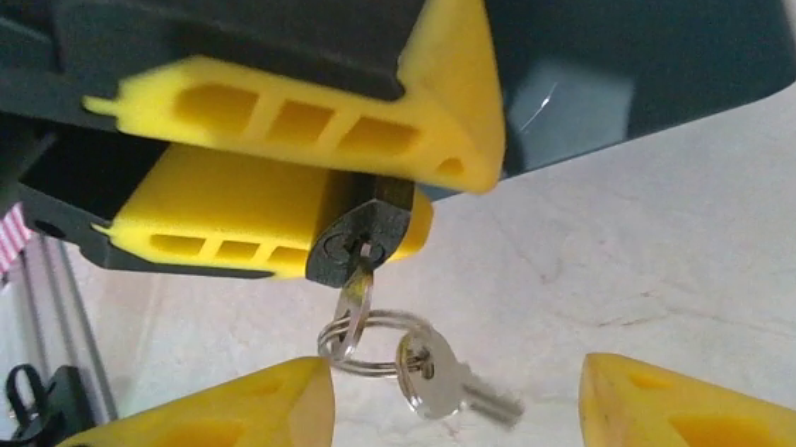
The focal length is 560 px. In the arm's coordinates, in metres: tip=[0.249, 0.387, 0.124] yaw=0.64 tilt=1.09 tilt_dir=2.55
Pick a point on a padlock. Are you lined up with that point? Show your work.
Padlock: pixel (361, 239)
Going straight down, the gripper lands at: (647, 436)
Offset right in the image ≈ -0.011 m
Offset up in the image ≈ 0.023 m
Image right, in the arm's axes = (cos(yaw), sin(yaw)) = (cos(0.64), sin(0.64)) = (0.802, 0.597)
Image up, in the arm's axes = (-sin(yaw), cos(yaw)) = (-0.597, 0.802)
Move = offset right × image right + offset up × image up = -0.011 × (0.802, 0.597) + 0.023 × (-0.597, 0.802) = (-0.023, 0.012) m
New position = tip + move = (0.249, 0.387) + (-0.023, 0.012) = (0.226, 0.399) m
Distance to move = √((-0.023)² + 0.012²) = 0.026 m
Lined up (within 0.02 m)? 0.026 ≥ 0.02, so no
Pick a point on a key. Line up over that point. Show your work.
Key: pixel (354, 293)
Going straight down, the gripper lands at: (647, 436)
Offset right in the image ≈ -0.017 m
Offset up in the image ≈ 0.017 m
Image right, in the arm's axes = (cos(yaw), sin(yaw)) = (cos(0.64), sin(0.64)) = (0.802, 0.597)
Image up, in the arm's axes = (-sin(yaw), cos(yaw)) = (-0.597, 0.802)
Move = offset right × image right + offset up × image up = -0.017 × (0.802, 0.597) + 0.017 × (-0.597, 0.802) = (-0.024, 0.003) m
New position = tip + move = (0.249, 0.387) + (-0.024, 0.003) = (0.225, 0.390) m
Distance to move = √((-0.024)² + 0.003²) = 0.024 m
Already lined up (within 0.02 m)? 0.024 ≥ 0.02, so no
